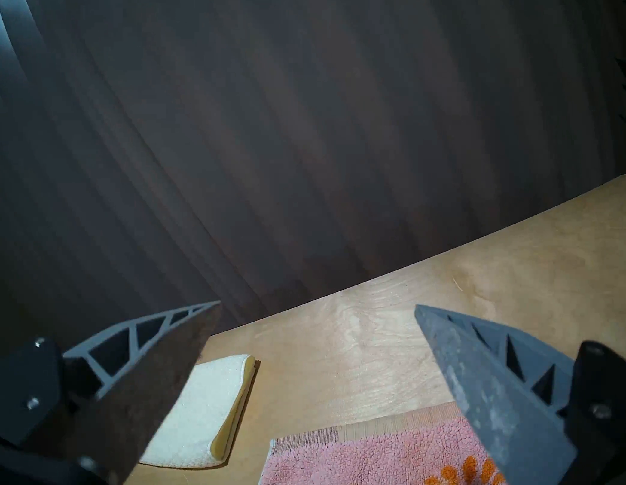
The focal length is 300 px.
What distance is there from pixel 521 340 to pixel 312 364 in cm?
39.5

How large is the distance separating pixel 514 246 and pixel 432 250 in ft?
2.260

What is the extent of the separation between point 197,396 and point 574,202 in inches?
26.72

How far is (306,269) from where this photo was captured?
1.185m

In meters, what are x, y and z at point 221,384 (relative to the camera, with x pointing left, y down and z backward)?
(0.147, 0.229, -0.459)

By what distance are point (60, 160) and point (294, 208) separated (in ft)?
3.275

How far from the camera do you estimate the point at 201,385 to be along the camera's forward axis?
18.93 inches

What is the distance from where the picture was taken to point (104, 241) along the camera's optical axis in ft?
4.027

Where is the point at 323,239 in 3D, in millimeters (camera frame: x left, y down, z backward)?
(-40, -9, -1096)

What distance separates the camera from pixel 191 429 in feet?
1.359

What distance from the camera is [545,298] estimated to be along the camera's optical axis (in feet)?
1.030

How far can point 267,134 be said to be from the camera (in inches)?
35.81

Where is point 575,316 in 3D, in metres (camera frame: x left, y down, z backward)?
(-0.285, 0.084, -0.274)

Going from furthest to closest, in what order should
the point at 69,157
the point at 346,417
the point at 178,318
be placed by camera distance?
the point at 69,157, the point at 346,417, the point at 178,318

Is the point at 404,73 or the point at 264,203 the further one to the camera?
the point at 264,203

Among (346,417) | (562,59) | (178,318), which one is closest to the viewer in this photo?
(178,318)

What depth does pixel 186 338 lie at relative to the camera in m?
0.089

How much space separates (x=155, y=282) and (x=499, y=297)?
53.69 inches

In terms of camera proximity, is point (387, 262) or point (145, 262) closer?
point (387, 262)

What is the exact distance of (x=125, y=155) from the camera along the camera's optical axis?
100.8cm

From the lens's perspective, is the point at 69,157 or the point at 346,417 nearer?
the point at 346,417

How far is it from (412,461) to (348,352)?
17.4 cm

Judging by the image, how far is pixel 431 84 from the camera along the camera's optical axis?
769 millimetres
